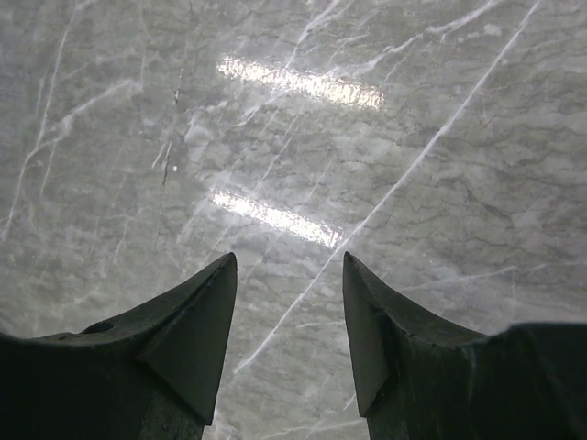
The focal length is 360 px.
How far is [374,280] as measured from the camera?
0.368ft

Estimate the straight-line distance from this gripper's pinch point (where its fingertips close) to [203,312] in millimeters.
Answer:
54

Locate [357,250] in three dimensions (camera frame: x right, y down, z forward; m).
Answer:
(0.038, 0.022, 0.243)

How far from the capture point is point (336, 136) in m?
0.235

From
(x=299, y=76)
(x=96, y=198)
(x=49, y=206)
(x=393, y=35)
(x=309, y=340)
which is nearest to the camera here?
(x=393, y=35)

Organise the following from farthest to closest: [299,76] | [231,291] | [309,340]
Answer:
[309,340], [299,76], [231,291]

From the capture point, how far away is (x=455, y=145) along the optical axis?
0.211 m

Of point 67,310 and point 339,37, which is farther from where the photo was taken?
point 67,310

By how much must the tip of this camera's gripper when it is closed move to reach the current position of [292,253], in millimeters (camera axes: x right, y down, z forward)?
(-1, 7, 112)

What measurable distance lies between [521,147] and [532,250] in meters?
0.060

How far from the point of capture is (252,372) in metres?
0.293

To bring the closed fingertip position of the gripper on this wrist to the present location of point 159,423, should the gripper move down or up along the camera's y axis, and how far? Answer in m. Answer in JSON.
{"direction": "down", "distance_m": 0.024}

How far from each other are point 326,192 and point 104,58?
8.44 inches

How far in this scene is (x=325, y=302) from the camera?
25.8cm

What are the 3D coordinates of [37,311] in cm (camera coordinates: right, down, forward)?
(-28.2, 9.9, 38.1)

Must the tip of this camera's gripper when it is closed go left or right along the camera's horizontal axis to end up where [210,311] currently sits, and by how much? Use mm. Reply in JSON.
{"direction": "left", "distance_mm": 22}

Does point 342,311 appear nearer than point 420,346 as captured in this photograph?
No

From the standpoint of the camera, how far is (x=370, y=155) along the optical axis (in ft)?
0.752

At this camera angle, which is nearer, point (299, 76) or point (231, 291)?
point (231, 291)

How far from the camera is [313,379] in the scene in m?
0.273

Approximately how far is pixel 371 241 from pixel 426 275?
0.041m

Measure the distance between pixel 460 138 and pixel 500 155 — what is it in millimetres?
23

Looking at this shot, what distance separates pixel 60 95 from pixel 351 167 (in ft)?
0.877

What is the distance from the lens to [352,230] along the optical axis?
9.52 inches

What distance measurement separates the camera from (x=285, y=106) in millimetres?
243

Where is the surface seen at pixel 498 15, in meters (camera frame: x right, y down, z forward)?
(0.106, -0.109, 0.192)

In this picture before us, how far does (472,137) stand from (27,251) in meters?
0.423
